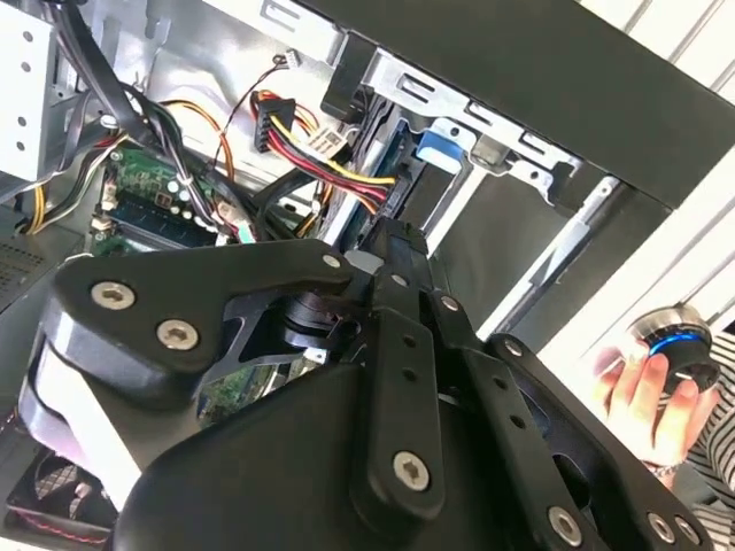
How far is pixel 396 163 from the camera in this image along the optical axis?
179mm

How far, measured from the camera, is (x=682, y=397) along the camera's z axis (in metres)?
0.37

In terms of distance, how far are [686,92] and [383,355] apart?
13.4cm

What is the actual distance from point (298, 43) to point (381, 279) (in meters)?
0.08

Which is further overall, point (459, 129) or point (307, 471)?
point (459, 129)

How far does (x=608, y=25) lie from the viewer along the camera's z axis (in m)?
0.13

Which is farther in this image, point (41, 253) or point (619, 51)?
point (41, 253)

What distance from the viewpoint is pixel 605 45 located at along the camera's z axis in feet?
0.44

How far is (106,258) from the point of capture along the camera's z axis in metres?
0.08

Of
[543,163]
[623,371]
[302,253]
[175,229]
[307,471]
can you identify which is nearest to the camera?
[307,471]

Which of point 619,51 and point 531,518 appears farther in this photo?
point 619,51

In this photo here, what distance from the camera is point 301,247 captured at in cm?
11.3

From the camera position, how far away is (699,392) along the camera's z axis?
0.39 metres

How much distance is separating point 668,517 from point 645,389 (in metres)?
0.35

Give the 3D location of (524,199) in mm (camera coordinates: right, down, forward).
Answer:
(88, -41, 253)

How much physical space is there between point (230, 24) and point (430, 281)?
241 mm

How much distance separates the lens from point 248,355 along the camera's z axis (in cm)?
10.3

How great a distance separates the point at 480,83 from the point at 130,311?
0.395ft

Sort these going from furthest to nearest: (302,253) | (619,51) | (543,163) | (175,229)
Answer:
(175,229) > (543,163) > (619,51) > (302,253)

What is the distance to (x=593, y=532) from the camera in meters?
0.07

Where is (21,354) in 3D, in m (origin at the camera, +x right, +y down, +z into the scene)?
(-0.257, 0.060, 0.337)

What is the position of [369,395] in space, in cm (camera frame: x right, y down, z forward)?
(0.1, 2.0, 7.5)

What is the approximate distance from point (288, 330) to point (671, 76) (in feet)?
0.45
